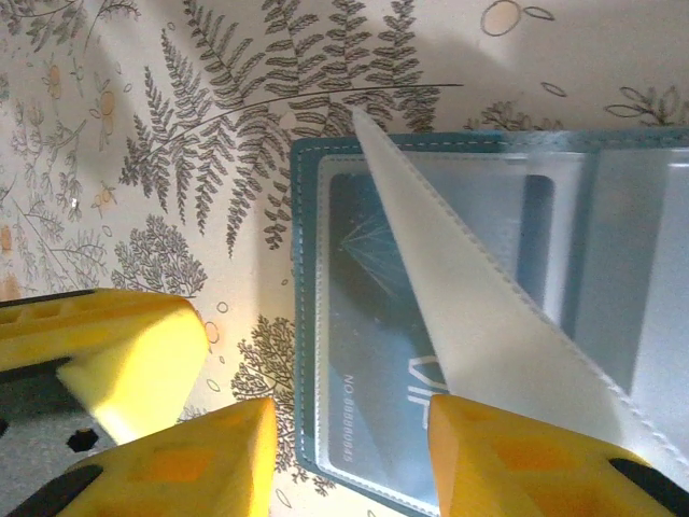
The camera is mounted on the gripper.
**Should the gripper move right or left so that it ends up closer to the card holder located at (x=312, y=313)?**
left

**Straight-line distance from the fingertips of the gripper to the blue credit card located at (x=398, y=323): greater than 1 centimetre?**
yes

